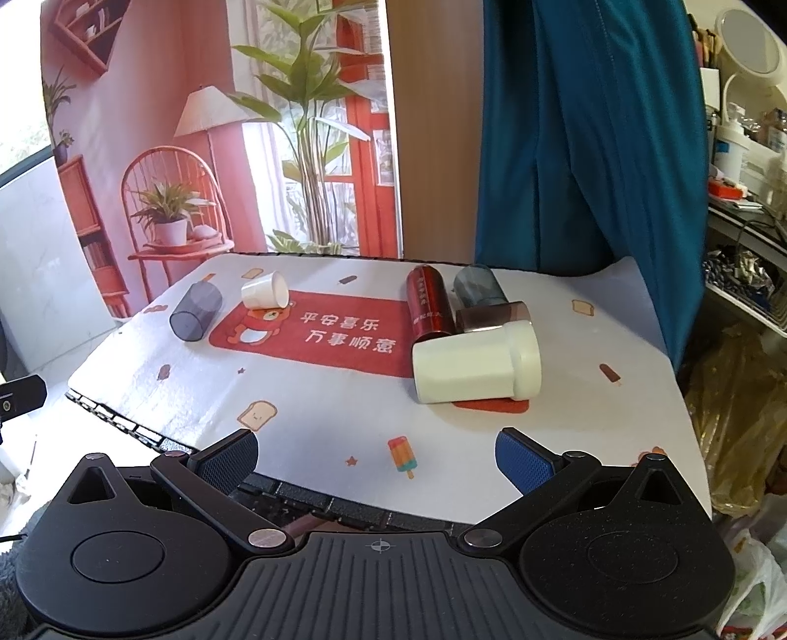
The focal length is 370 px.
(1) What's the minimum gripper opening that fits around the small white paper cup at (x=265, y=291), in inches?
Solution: 2.3
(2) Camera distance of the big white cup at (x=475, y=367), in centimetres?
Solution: 37.6
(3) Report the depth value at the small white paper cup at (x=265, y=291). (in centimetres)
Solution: 59.1
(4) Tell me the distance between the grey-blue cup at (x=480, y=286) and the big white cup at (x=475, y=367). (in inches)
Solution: 7.4
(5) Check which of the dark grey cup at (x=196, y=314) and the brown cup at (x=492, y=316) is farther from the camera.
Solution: dark grey cup
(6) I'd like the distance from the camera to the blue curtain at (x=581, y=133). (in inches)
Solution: 15.9
